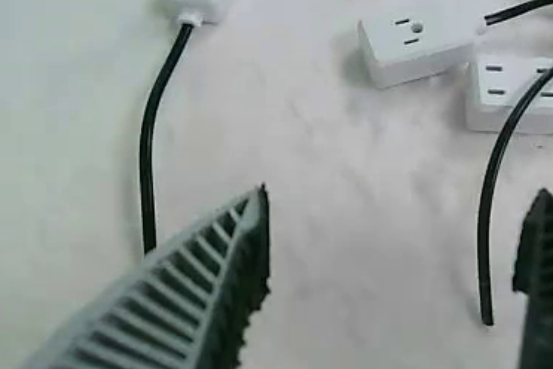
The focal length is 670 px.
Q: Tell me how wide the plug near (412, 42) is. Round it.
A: approx. 3 cm
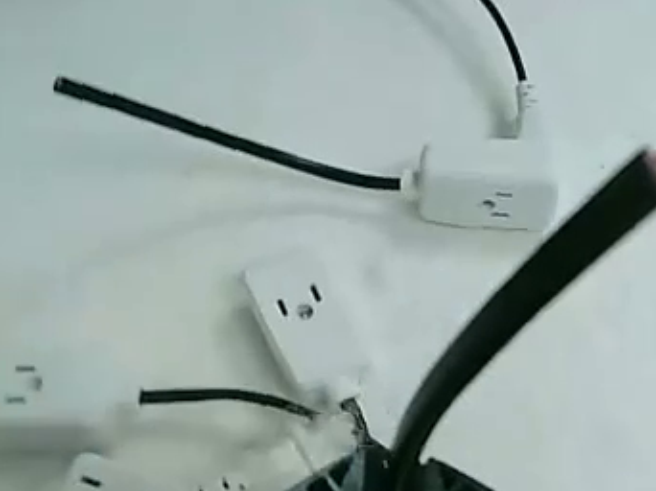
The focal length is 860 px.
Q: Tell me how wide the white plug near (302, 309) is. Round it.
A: approx. 3 cm
